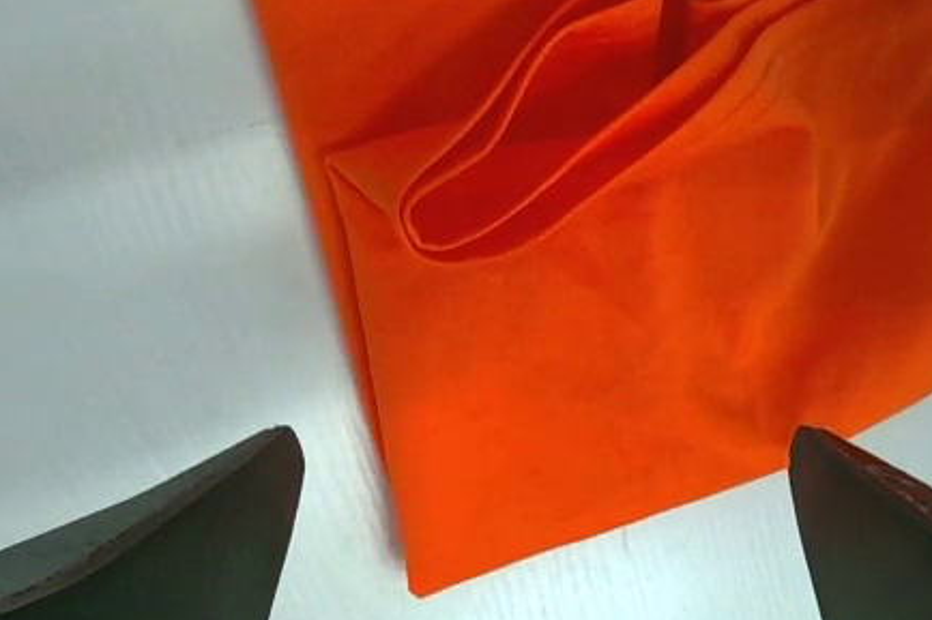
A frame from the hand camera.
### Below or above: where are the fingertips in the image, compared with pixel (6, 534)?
Above

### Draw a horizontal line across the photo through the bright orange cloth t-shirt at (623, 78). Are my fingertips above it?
No

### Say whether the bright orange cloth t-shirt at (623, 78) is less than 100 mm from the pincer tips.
No

